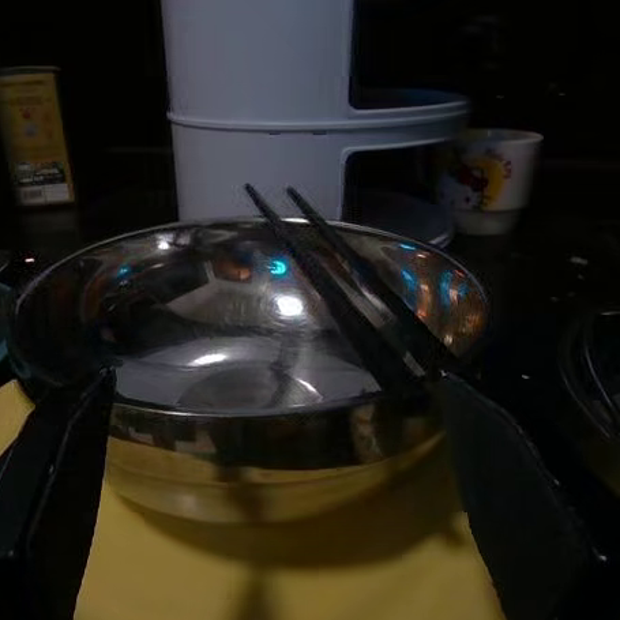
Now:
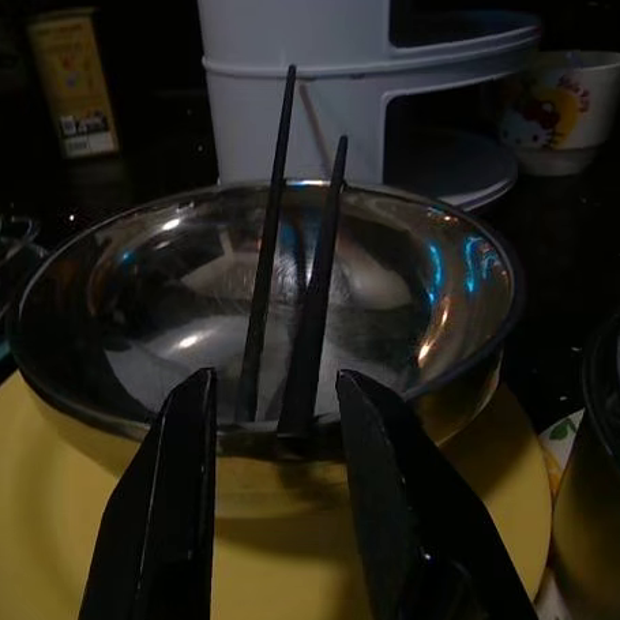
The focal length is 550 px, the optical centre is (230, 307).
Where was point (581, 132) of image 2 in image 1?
[506, 196]
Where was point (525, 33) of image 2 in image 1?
[459, 106]
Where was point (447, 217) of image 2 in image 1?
[419, 251]
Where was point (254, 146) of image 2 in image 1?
[217, 194]
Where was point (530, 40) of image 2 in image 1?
[463, 112]
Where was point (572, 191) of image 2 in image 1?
[504, 247]
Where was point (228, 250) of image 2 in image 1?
[212, 279]
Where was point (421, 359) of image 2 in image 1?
hidden
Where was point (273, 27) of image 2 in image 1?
[240, 86]
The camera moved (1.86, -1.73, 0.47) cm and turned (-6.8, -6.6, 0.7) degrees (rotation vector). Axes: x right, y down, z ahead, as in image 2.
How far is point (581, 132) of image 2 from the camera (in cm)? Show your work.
Same point in image 1: (506, 196)
Lens distortion: small
Corrected for the turn = (506, 196) rotated by (6.8, 6.6, -0.7) degrees = (600, 111)
Parallax in y = 111 - 132 = -21 px
Pixels from centre = 111 - 307 = -196 px
Depth = (focal length * move down - pixels from centre * move ahead) / parallax = (550 * (-1.73) - (-196) * 0.47) / (-21) = (-951.5 - (-92.12)) / (-21) = -859.38 / (-21) = 40.9 cm
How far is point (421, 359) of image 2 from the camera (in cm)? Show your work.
Same point in image 1: hidden, so can't triangulate
Depth by eye ~ 18.9 cm
